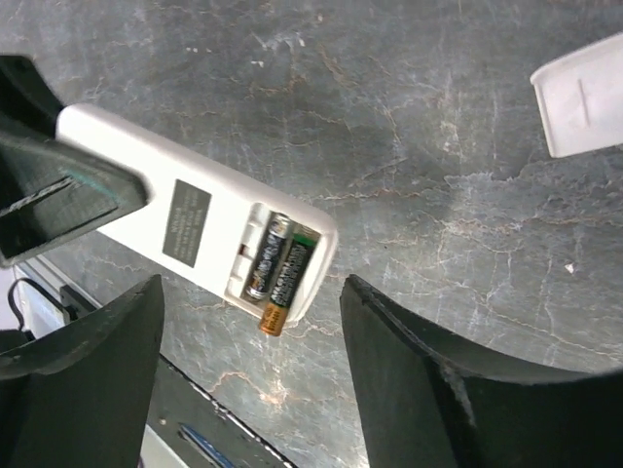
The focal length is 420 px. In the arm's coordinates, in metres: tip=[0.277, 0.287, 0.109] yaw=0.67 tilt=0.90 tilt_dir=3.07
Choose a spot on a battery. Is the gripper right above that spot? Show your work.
Battery: pixel (303, 246)
Going straight down, the gripper lands at: (291, 264)
Gap right in the picture: about 0.003 m
Gap up in the picture: about 0.008 m
Picture right, in the arm's axes = (cos(yaw), sin(yaw)) = (cos(0.67), sin(0.67)) = (0.784, 0.621)
Picture up, in the arm's axes = (-sin(yaw), cos(yaw)) = (-0.621, 0.784)
Move = gap right * picture right + gap up * picture up = 0.003 * (0.784, 0.621) + 0.008 * (-0.621, 0.784) = (-0.003, 0.008) m
New position = tip + move = (0.277, 0.287) + (-0.003, 0.008) = (0.274, 0.295) m
Distance to move = sqrt((-0.003)^2 + 0.008^2) = 0.009 m
Lined up (within 0.02 m)? 0.009 < 0.02, so yes
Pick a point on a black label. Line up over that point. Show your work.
Black label: pixel (191, 199)
Going straight down, the gripper lands at: (291, 264)
Gap right in the picture: about -0.039 m
Gap up in the picture: about 0.023 m
Picture right, in the arm's axes = (cos(yaw), sin(yaw)) = (cos(0.67), sin(0.67)) = (0.784, 0.621)
Picture up, in the arm's axes = (-sin(yaw), cos(yaw)) = (-0.621, 0.784)
Move = gap right * picture right + gap up * picture up = -0.039 * (0.784, 0.621) + 0.023 * (-0.621, 0.784) = (-0.045, -0.006) m
New position = tip + move = (0.277, 0.287) + (-0.045, -0.006) = (0.232, 0.281) m
Distance to move = sqrt((-0.045)^2 + (-0.006)^2) = 0.045 m
Lined up before moving (within 0.02 m)? 0.045 >= 0.02, so no
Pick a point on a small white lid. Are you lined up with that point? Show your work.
Small white lid: pixel (604, 87)
Going straight down, the gripper lands at: (291, 264)
Gap right in the picture: about 0.078 m
Gap up in the picture: about 0.066 m
Picture right, in the arm's axes = (cos(yaw), sin(yaw)) = (cos(0.67), sin(0.67)) = (0.784, 0.621)
Picture up, in the arm's axes = (-sin(yaw), cos(yaw)) = (-0.621, 0.784)
Move = gap right * picture right + gap up * picture up = 0.078 * (0.784, 0.621) + 0.066 * (-0.621, 0.784) = (0.020, 0.100) m
New position = tip + move = (0.277, 0.287) + (0.020, 0.100) = (0.297, 0.387) m
Distance to move = sqrt(0.020^2 + 0.100^2) = 0.102 m
Lined up (within 0.02 m)? 0.102 >= 0.02, so no
